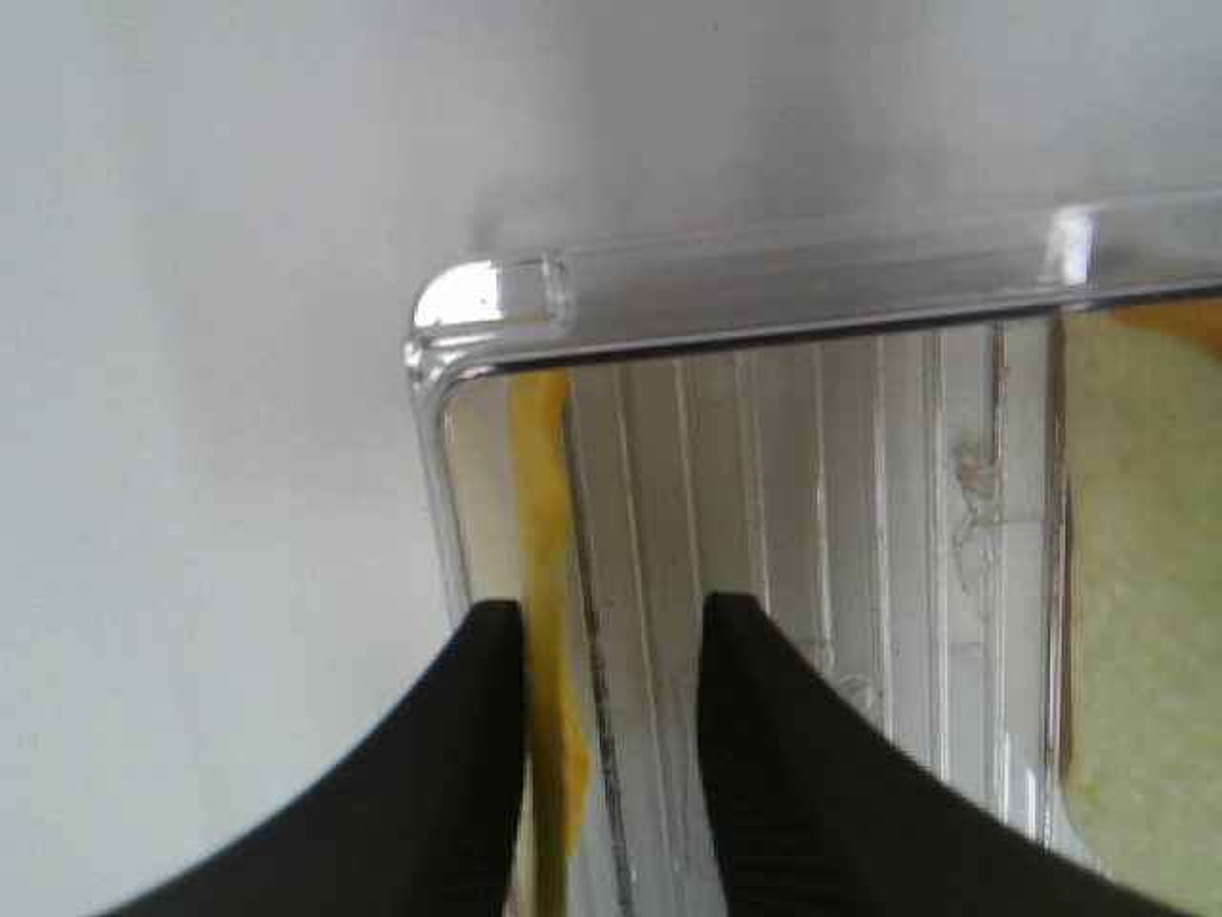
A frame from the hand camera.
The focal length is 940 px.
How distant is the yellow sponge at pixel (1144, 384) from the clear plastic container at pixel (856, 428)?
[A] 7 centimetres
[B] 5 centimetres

B

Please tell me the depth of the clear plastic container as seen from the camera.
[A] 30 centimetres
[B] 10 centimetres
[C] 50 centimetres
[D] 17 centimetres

D

